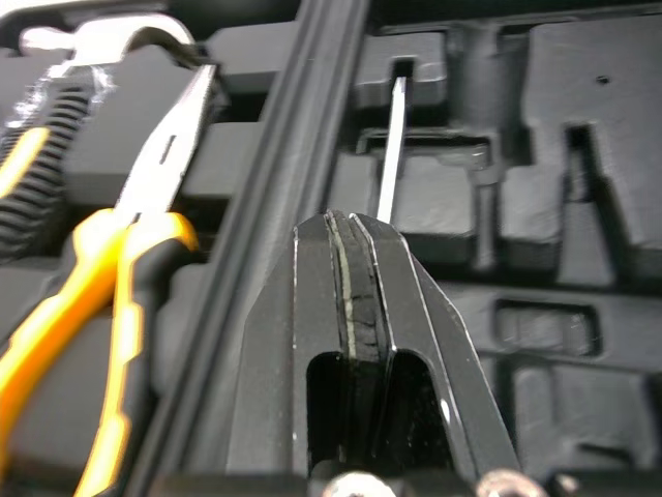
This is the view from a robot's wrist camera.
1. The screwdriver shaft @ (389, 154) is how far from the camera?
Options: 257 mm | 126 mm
126 mm
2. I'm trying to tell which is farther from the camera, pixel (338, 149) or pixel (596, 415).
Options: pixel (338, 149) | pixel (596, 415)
pixel (338, 149)
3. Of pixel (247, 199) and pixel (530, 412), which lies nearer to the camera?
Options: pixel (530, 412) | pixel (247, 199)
pixel (530, 412)
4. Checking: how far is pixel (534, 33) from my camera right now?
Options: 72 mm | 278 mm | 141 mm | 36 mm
141 mm
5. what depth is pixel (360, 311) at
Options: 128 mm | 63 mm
63 mm
